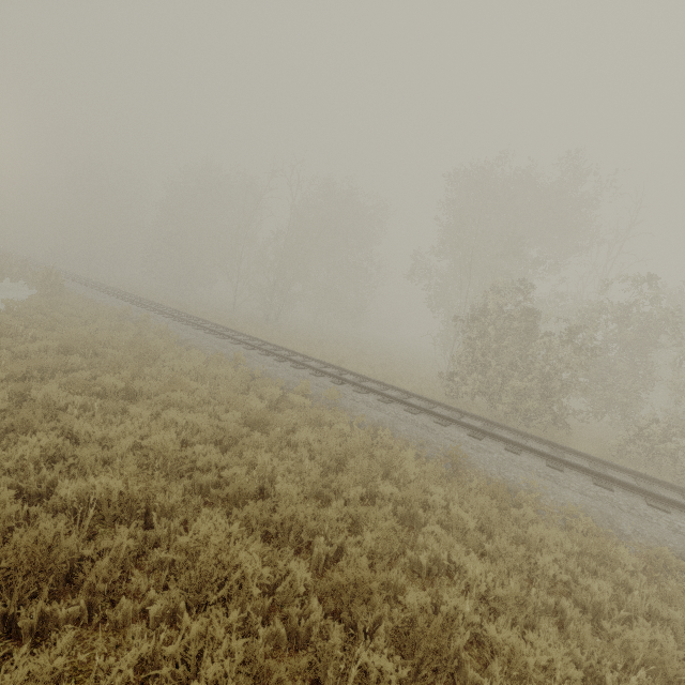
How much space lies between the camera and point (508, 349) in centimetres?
1355

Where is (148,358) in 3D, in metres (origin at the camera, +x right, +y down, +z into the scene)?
(-6.17, 0.49, 10.88)

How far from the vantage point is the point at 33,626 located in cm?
299

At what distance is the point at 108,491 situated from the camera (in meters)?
4.57

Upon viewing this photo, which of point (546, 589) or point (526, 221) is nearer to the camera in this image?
point (546, 589)

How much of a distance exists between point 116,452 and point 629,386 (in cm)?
1745

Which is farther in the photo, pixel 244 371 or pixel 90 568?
pixel 244 371

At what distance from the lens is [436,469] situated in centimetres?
725

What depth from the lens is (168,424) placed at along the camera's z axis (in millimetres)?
7066

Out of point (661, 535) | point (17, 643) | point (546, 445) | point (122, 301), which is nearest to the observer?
point (17, 643)

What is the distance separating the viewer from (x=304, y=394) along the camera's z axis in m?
11.0

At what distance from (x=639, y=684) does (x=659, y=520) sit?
15.7ft

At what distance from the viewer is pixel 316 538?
482 centimetres

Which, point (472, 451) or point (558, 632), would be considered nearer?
point (558, 632)

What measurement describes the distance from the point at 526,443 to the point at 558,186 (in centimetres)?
2021

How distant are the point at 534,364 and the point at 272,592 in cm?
1247

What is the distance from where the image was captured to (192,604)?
351 centimetres

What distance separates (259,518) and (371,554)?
162cm

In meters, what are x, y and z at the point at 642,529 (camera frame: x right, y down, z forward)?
(5.89, 3.66, 6.72)

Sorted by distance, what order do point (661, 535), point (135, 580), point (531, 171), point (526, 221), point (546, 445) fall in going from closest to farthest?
point (135, 580), point (661, 535), point (546, 445), point (526, 221), point (531, 171)

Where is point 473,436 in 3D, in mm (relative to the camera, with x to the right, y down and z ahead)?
(3676, 2625, 9602)
